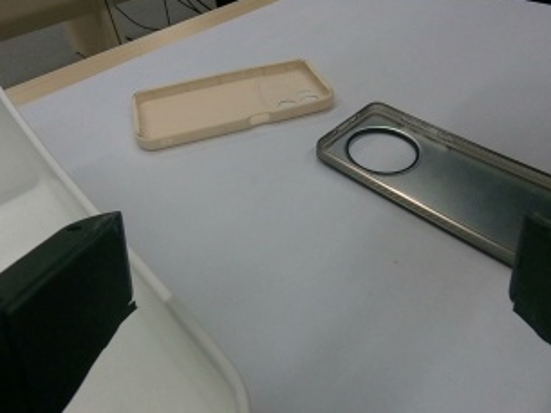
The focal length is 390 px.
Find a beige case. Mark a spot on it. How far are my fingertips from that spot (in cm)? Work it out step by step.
Where the fingertips would meet: at (321, 222), depth ~ 11.4 cm
Beige case: at (188, 110), depth ~ 34.2 cm
Forward = object depth - fingertip depth = 34.2 - 11.4 = 22.8 cm
Right of the fingertips ~ -9.7 cm
Down from the fingertips ~ -8.3 cm
Total distance = sqrt(forward**2 + right**2 + down**2) = sqrt(22.8**2 + (-9.7)**2 + (-8.3)**2) = 26.1 cm
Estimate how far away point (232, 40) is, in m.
0.449
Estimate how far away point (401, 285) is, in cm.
21.2
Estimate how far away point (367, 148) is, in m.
0.298
